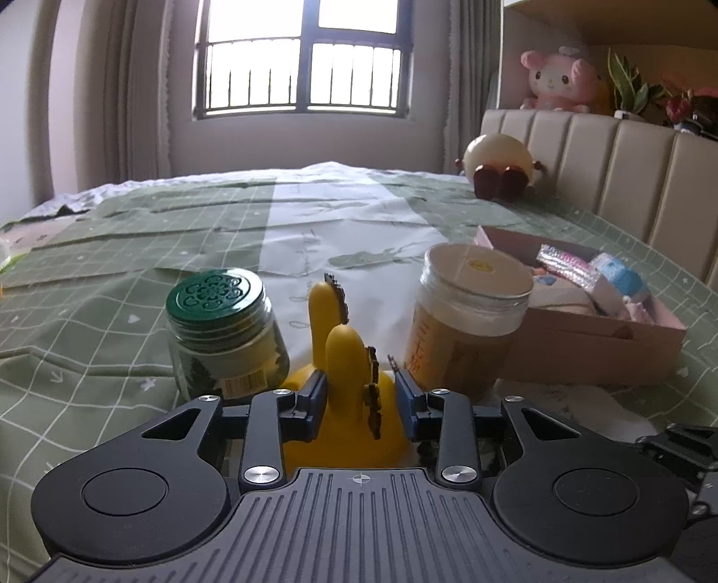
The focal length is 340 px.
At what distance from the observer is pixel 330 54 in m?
1.75

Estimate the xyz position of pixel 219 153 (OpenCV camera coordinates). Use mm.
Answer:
(-888, -903, 1851)

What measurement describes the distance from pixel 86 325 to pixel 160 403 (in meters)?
0.15

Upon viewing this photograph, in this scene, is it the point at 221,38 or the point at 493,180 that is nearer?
the point at 493,180

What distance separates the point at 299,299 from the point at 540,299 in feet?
0.77

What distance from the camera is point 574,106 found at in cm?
100.7

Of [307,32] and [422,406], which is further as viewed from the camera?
[307,32]

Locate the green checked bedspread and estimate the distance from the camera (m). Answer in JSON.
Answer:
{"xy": [112, 287], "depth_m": 0.314}

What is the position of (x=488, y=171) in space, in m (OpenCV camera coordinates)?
(0.360, -0.352, 0.858)

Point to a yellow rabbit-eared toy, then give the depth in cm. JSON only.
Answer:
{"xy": [345, 385], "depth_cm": 13.4}

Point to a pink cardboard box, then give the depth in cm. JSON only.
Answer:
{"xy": [597, 337], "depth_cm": 21.4}

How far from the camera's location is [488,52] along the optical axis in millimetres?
1640

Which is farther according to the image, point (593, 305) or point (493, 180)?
point (493, 180)

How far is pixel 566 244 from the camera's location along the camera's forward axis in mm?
371

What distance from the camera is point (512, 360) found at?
23.6cm

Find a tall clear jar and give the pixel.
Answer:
(466, 314)

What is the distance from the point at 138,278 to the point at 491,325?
1.239ft

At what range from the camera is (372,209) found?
66.7 centimetres

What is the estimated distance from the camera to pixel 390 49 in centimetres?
179.5

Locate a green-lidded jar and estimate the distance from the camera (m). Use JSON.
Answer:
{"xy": [224, 332], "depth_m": 0.176}

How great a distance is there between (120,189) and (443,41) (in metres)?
2.06

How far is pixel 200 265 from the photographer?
1.316 ft
